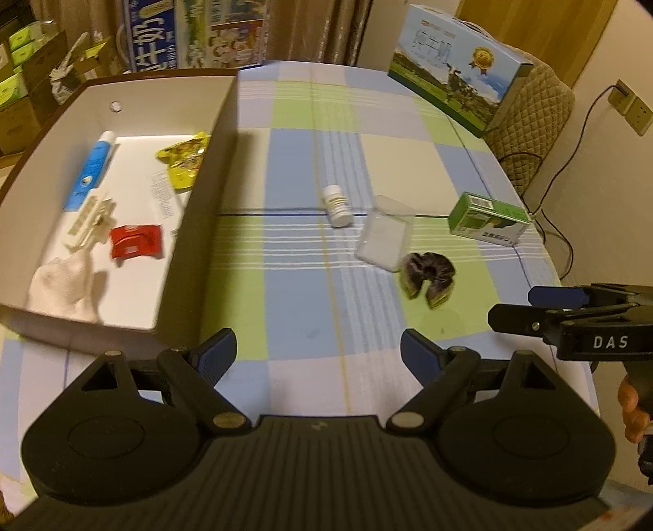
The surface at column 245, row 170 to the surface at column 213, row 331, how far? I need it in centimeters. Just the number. 22.0
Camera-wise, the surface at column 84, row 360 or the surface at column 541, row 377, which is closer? surface at column 541, row 377
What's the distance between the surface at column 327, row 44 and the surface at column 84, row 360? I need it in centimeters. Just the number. 154.3
